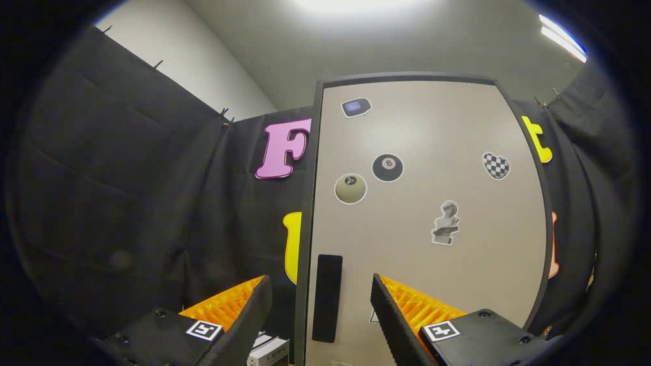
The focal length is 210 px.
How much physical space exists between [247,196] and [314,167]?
72.7 cm

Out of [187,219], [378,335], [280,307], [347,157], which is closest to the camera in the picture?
[378,335]

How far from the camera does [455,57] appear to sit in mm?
1259

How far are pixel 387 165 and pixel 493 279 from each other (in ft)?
0.756

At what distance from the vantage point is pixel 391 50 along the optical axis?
138.5 cm

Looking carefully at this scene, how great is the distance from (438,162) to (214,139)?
1.200 metres

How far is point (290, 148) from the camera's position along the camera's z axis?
0.878 meters

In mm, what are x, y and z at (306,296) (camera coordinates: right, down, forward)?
(-25, 166, 234)

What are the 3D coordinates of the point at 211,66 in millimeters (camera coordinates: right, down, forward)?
(-911, -1095, 1264)

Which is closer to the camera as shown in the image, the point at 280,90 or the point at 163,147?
the point at 163,147

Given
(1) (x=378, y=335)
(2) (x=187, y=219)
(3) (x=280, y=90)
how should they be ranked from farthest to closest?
(3) (x=280, y=90) > (2) (x=187, y=219) > (1) (x=378, y=335)

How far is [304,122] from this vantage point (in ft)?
2.971

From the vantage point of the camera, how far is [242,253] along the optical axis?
0.838m

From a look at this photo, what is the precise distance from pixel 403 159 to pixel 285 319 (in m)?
0.659

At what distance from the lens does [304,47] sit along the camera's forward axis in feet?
4.741

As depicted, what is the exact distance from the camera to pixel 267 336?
46.5cm

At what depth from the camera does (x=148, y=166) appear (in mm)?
688

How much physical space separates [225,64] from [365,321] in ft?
6.769

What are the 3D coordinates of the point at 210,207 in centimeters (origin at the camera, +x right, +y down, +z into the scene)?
(-57.4, 13.2, 93.6)

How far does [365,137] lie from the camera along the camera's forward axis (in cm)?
29.9

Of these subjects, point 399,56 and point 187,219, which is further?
point 399,56

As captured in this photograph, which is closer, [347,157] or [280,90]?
[347,157]

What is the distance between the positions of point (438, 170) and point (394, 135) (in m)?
0.084
